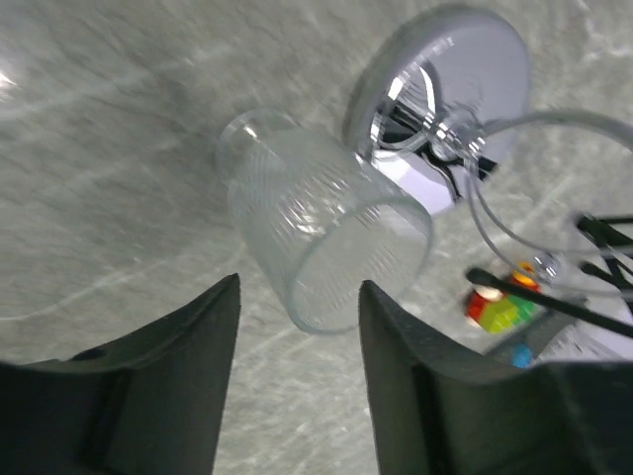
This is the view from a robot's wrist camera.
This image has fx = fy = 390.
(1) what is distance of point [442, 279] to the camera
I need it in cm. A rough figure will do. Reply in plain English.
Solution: It's about 41 centimeters away.
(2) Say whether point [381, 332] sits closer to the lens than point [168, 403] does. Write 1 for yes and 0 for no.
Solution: 0
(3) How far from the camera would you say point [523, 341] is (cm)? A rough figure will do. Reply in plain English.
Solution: Approximately 61 centimeters.
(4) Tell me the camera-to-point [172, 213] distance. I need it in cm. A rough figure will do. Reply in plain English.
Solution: 22 centimeters, roughly.
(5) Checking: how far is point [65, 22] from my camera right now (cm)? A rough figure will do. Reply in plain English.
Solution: Estimated at 15 centimeters.
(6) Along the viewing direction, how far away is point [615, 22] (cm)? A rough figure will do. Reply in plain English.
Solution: Roughly 31 centimeters from the viewpoint.
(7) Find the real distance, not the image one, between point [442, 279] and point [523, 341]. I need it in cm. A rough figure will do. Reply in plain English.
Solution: Looks like 30 centimeters.
